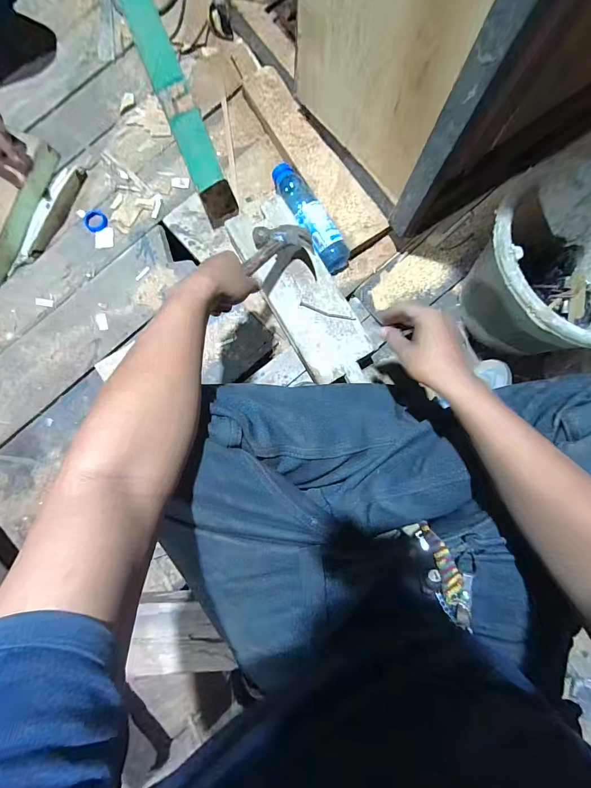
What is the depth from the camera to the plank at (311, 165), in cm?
67.9
